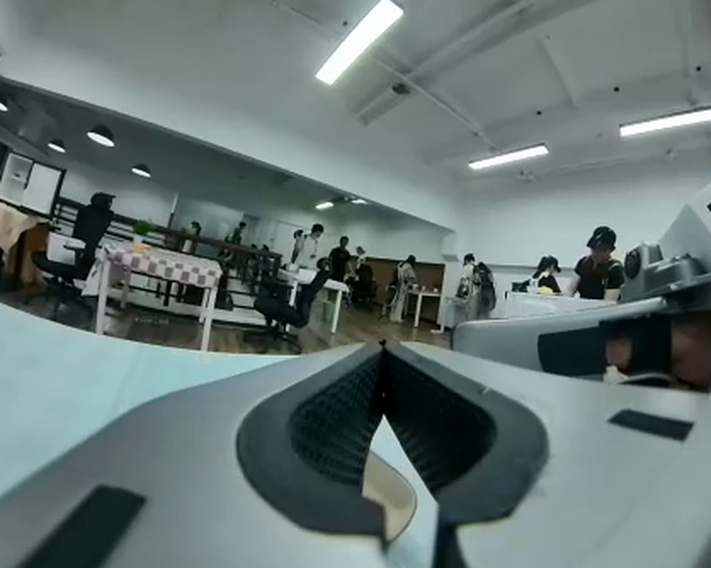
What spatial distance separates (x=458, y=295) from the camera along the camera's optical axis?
4.628 metres

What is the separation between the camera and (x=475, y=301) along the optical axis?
439.3cm

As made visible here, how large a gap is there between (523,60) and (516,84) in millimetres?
365

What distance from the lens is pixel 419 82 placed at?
7.807 feet

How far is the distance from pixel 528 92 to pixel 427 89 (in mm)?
1270

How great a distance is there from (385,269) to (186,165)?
4716 mm

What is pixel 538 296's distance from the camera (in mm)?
1295

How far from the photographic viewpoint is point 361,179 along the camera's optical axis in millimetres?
3623

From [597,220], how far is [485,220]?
197.6 cm

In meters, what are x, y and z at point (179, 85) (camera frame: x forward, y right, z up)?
(2.156, -2.206, 2.207)

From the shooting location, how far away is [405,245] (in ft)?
18.000

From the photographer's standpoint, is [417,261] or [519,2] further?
[417,261]

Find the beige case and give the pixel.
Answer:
[390,497]

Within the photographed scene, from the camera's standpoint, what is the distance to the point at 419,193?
4222 mm

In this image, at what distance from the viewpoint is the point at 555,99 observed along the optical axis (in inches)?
78.89

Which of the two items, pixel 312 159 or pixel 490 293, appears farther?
pixel 490 293

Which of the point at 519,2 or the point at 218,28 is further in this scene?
the point at 218,28

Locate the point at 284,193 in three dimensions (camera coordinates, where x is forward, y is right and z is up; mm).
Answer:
(4984, -1491, 1829)
